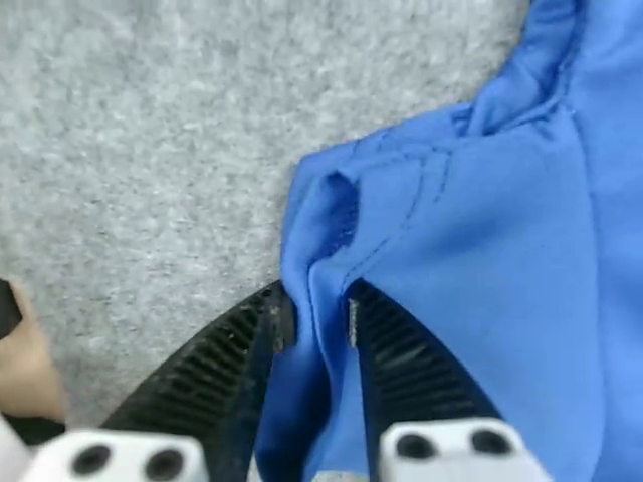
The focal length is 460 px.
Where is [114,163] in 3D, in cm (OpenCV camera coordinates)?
(-4.6, -1.6, 10.4)

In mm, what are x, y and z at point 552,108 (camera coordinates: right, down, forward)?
(49, -26, 95)

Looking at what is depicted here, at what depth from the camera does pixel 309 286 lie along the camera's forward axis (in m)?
0.11

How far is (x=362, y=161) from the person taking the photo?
0.330ft

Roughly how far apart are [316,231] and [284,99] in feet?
0.10

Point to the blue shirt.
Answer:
(482, 241)

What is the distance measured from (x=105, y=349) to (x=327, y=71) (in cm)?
9.5

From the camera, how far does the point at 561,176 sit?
102mm

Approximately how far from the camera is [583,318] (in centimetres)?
11.7

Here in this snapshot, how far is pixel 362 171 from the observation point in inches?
3.95

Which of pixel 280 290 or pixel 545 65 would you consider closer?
pixel 545 65

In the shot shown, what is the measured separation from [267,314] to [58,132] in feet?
0.20

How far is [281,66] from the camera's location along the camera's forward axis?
96 millimetres

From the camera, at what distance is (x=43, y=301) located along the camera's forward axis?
0.12 meters

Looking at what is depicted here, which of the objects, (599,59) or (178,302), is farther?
(178,302)

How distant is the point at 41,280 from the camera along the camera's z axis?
0.12 m

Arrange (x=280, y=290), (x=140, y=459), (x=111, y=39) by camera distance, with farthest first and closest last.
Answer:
(x=280, y=290), (x=111, y=39), (x=140, y=459)

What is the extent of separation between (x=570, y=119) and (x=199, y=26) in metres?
0.08
